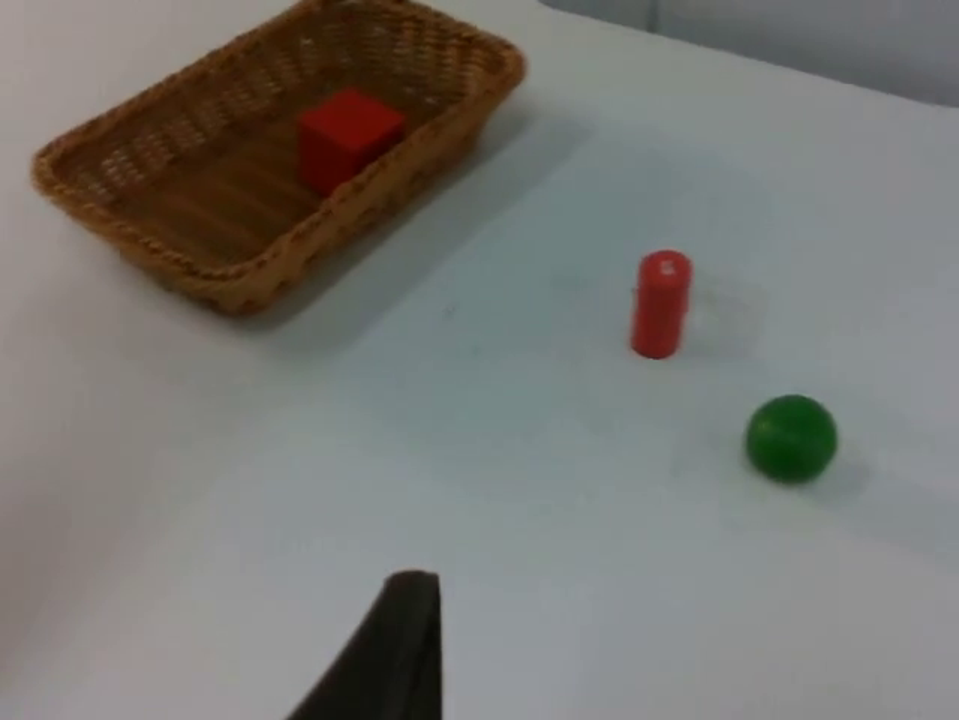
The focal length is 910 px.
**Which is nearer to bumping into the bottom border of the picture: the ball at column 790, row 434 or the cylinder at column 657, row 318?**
The ball.

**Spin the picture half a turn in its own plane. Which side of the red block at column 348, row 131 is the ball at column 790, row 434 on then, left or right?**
Left.

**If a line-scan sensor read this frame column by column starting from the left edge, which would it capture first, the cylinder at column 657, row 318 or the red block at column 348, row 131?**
The red block.

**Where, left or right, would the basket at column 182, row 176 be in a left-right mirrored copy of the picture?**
Right.

